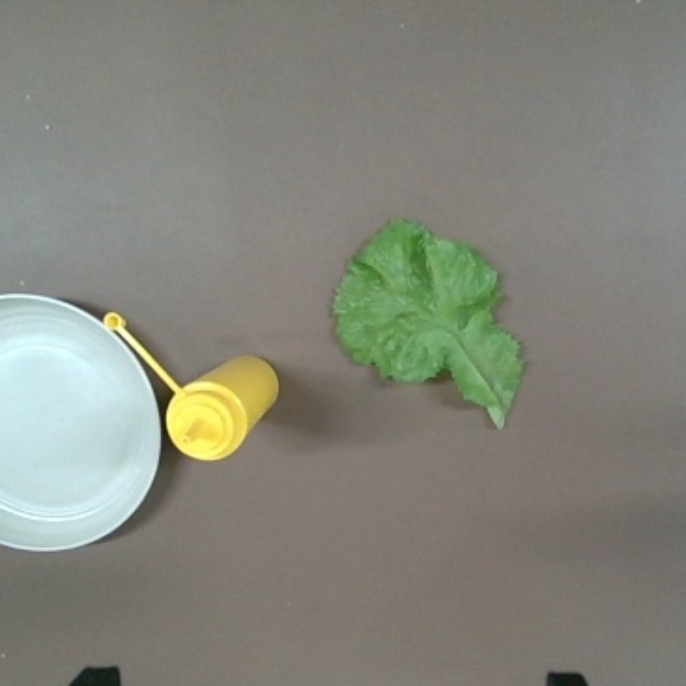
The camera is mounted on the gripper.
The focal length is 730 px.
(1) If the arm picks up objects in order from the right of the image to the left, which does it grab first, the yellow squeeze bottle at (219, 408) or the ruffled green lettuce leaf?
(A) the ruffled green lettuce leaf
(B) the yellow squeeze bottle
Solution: A
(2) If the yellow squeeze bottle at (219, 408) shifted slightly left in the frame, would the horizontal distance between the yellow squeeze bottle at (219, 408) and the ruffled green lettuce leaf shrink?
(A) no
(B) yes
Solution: A
